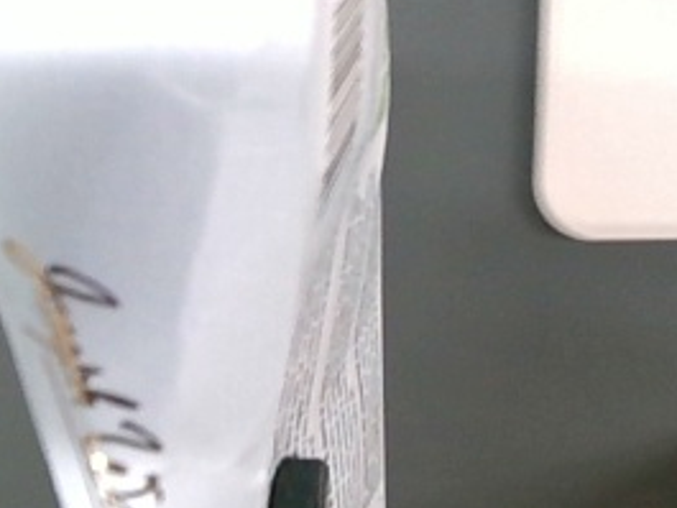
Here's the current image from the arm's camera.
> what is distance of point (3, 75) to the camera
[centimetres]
8.3 centimetres
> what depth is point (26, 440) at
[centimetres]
58.1 centimetres
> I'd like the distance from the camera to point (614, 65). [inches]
21.3 inches
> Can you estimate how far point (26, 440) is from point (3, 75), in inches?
21.1 inches
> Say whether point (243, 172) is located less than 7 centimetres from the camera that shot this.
no
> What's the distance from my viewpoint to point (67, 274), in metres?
0.089 metres
